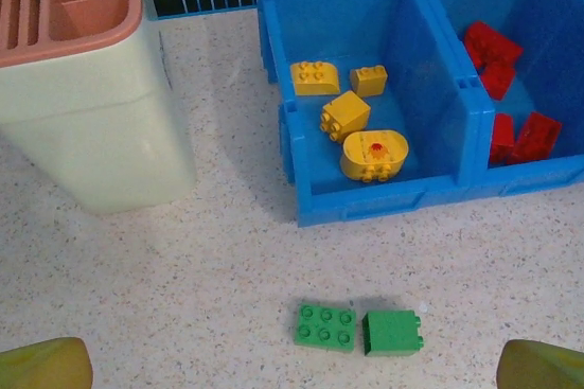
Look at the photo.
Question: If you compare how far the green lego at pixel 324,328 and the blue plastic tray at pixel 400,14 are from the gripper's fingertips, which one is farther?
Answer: The blue plastic tray

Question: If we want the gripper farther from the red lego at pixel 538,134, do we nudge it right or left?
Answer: Left

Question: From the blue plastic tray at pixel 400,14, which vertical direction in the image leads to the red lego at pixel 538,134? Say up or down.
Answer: Down

